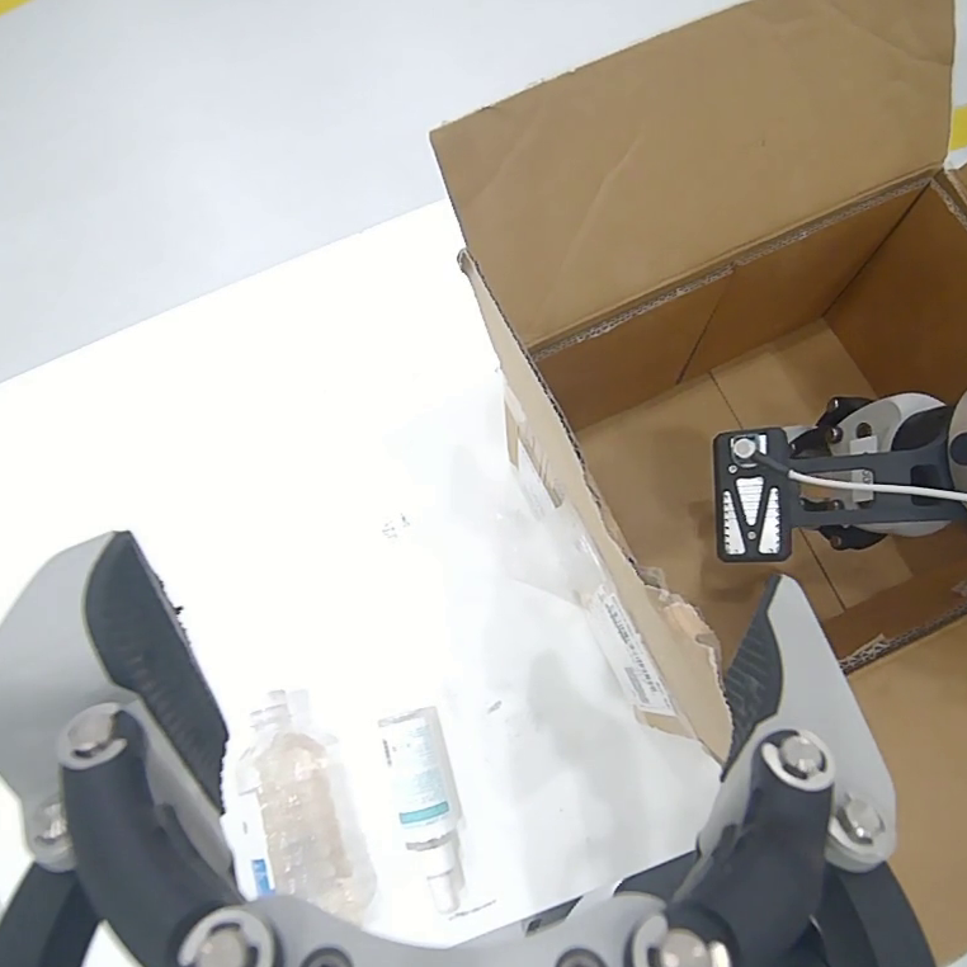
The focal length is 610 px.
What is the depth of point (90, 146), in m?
1.25
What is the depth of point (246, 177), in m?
1.22
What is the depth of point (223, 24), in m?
1.29
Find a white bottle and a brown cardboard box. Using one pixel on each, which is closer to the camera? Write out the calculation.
White bottle: pixel (413, 739), depth ≈ 43.9 cm
Brown cardboard box: pixel (717, 226), depth ≈ 34.2 cm
Comparison: 34.2 < 43.9
Closer: brown cardboard box
